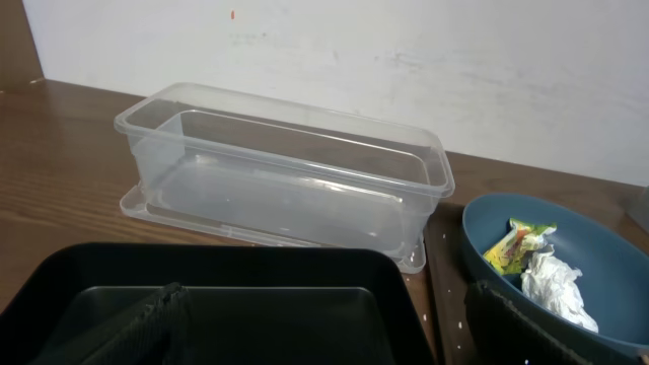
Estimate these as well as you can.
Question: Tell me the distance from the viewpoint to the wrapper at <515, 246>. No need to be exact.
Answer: about 35 cm

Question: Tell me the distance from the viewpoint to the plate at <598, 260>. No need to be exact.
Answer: about 37 cm

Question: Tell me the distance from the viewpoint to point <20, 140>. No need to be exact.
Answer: about 43 cm

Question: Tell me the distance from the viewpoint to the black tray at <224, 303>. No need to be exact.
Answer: about 27 cm

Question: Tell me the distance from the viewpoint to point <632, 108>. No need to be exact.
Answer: about 55 cm

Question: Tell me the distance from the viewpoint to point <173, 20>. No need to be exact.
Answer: about 54 cm

